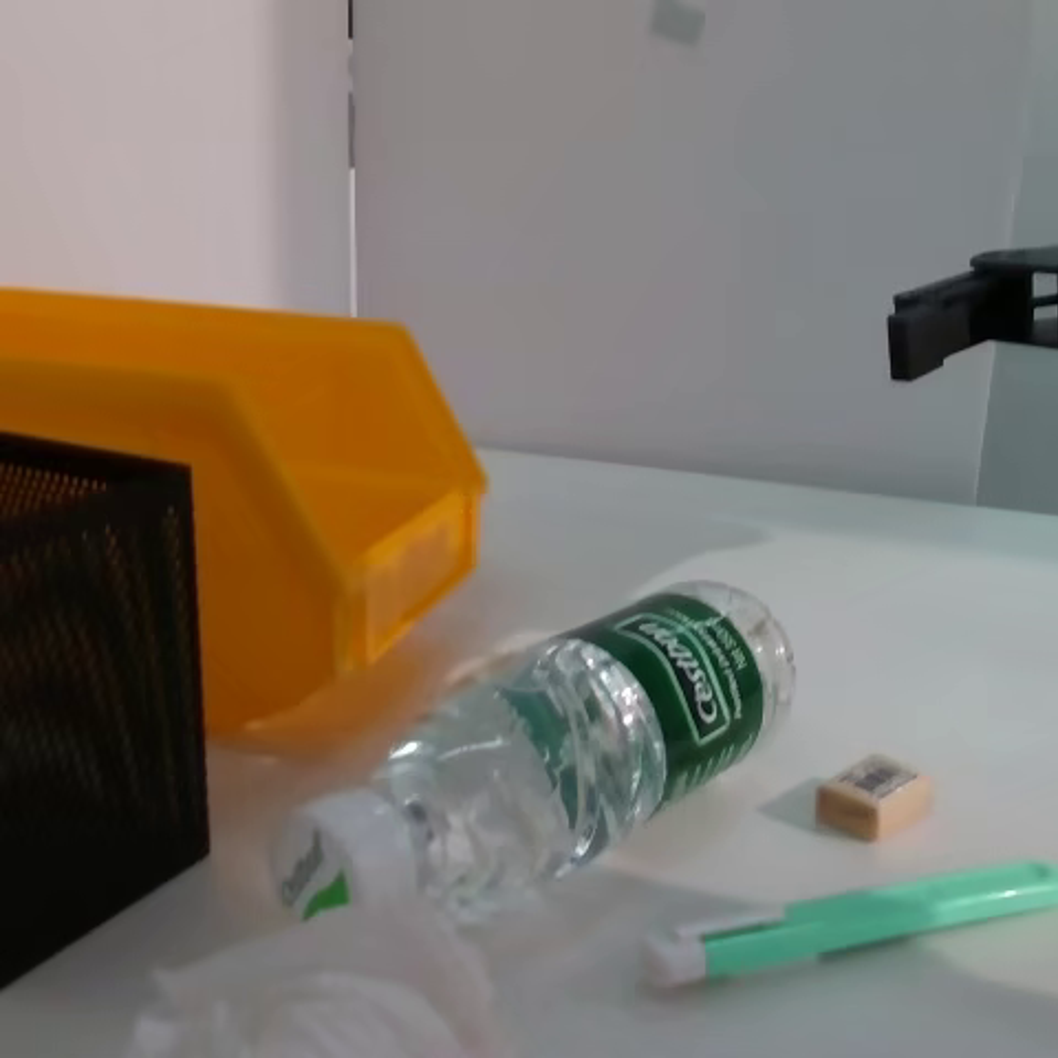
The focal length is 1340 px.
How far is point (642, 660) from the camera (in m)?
0.375
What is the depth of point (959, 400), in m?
0.812
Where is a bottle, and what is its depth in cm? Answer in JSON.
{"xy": [536, 765], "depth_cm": 33.9}
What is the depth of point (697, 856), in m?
0.382
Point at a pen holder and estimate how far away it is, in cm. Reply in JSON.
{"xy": [100, 644], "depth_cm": 31.1}
